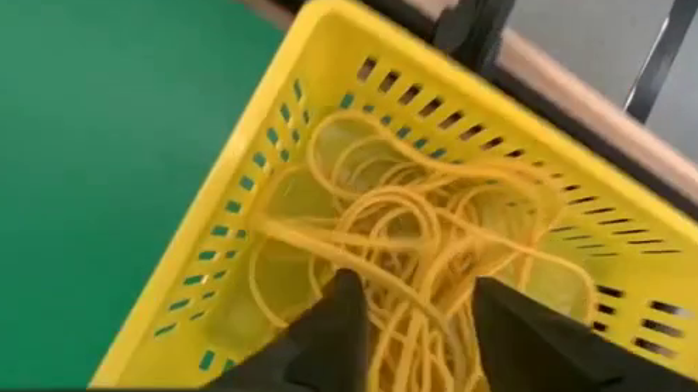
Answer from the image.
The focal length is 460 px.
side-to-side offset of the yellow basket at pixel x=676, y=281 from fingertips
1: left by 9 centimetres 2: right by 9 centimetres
2
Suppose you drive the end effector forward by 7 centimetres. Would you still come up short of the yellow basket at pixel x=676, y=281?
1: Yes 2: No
2
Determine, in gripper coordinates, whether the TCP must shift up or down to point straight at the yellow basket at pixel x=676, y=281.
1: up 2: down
2
